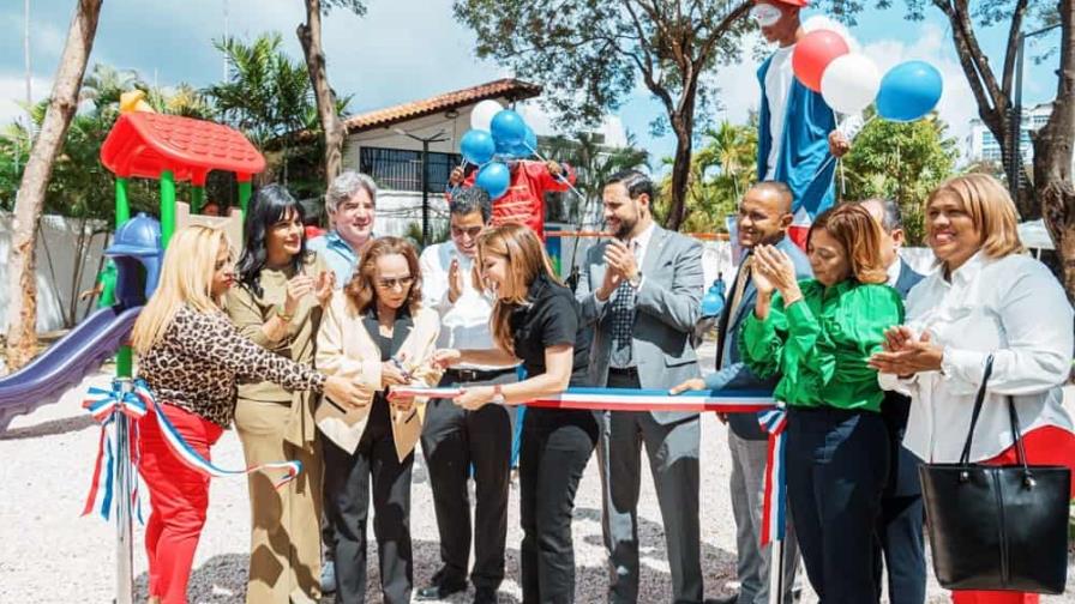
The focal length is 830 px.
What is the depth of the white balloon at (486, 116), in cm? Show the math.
Edges: (471, 109), (502, 109)
Physical size ≈ 29.1 cm
Apparent size = 502 - 471 = 31 px
Distance from the camera = focal length * physical size / apparent size = 830 * 29.1 / 31 = 779.1 cm
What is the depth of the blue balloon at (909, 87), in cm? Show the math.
Edges: (877, 92), (942, 92)
Physical size ≈ 29.6 cm
Apparent size = 942 - 877 = 65 px
Distance from the camera = focal length * physical size / apparent size = 830 * 29.6 / 65 = 378.0 cm
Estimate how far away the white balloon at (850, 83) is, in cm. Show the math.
Edges: (850, 52), (850, 114)
Physical size ≈ 27.9 cm
Apparent size = 114 - 52 = 62 px
Distance from the camera = focal length * physical size / apparent size = 830 * 27.9 / 62 = 373.5 cm
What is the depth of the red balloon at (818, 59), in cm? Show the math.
Edges: (836, 32), (799, 81)
Physical size ≈ 28.6 cm
Apparent size = sqrt((836 - 799)^2 + (81 - 32)^2) = 61 px
Distance from the camera = focal length * physical size / apparent size = 830 * 28.6 / 61 = 389.1 cm
